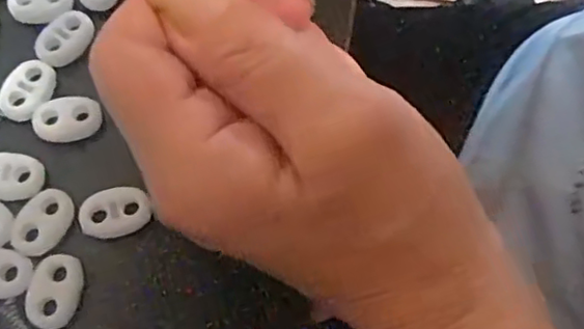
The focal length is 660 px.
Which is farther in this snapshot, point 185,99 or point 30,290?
point 30,290

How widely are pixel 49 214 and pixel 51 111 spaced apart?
0.036 m

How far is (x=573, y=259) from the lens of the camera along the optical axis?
265 millimetres

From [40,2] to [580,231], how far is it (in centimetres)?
22.2

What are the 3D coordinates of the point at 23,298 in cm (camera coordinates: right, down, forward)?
(-8.2, 4.1, 20.1)

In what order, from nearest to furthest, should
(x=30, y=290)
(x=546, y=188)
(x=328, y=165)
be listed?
(x=328, y=165), (x=30, y=290), (x=546, y=188)

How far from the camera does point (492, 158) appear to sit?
32.8cm

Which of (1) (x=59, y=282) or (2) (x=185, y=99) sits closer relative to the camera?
(2) (x=185, y=99)

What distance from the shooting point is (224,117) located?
154mm

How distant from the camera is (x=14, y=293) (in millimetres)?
200

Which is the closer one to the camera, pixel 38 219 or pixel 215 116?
pixel 215 116

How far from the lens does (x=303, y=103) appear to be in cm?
14.8

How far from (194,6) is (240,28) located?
0.046 ft

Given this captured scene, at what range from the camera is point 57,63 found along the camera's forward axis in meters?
0.228

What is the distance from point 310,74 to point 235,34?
20mm

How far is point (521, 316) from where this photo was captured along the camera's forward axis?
16.2 centimetres

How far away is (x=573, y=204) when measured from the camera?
0.273 m

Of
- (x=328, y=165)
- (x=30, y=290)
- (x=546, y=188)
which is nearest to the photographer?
(x=328, y=165)

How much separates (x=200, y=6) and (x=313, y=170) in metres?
0.050

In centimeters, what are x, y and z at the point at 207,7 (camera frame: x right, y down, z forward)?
(-2.0, -3.8, 15.9)

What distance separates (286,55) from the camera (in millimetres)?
150

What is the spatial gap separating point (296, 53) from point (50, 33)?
117 mm

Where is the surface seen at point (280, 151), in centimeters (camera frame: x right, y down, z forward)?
(-0.3, -0.3, 15.2)
